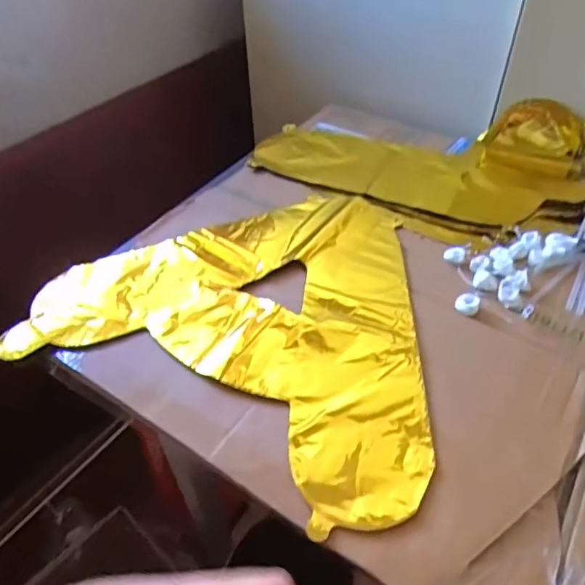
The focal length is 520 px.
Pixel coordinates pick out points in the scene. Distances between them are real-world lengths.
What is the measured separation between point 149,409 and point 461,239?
37.9 cm

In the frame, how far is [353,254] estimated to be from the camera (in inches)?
21.73

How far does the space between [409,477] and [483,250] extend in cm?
28.1

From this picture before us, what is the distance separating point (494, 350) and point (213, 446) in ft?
0.855

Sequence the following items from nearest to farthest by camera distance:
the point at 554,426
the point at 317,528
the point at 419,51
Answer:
the point at 317,528 < the point at 554,426 < the point at 419,51

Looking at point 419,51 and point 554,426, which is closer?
point 554,426

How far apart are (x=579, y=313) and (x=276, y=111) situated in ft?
2.548

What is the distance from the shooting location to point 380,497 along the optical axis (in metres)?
0.377

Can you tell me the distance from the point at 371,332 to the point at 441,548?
188 mm

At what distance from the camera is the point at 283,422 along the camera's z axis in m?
0.421

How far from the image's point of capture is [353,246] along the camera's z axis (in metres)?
0.560

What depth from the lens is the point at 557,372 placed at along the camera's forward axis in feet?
1.480

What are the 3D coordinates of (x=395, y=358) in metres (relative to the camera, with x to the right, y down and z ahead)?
(0.091, 0.059, 0.459)

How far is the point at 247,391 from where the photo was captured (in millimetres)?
438

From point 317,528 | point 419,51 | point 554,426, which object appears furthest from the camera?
point 419,51

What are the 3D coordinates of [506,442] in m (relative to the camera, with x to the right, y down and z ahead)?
(0.168, 0.118, 0.408)

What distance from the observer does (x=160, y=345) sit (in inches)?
18.85

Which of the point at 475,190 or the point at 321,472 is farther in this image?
the point at 475,190

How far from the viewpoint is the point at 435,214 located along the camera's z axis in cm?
62.2

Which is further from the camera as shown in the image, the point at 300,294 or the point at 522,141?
the point at 522,141

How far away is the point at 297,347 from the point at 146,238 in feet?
0.801

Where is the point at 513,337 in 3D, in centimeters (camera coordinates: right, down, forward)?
(20.3, 4.2, 47.8)

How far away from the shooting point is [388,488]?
0.382 metres
